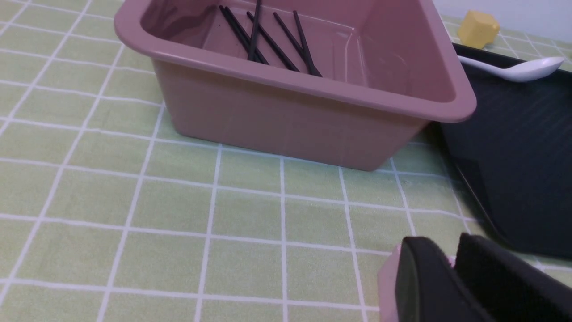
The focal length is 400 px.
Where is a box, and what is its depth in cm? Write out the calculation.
Position in the image: (290, 116)
Opposite edges: (160, 85), (470, 85)
Apparent size = 470 - 160 = 310 px
Real size ≈ 21.4 cm
Distance = focal length × real size / apparent size = 400 × 21.4 / 310 = 27.6 cm
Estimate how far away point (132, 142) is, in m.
0.30
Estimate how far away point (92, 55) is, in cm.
36.4
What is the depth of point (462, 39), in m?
0.55
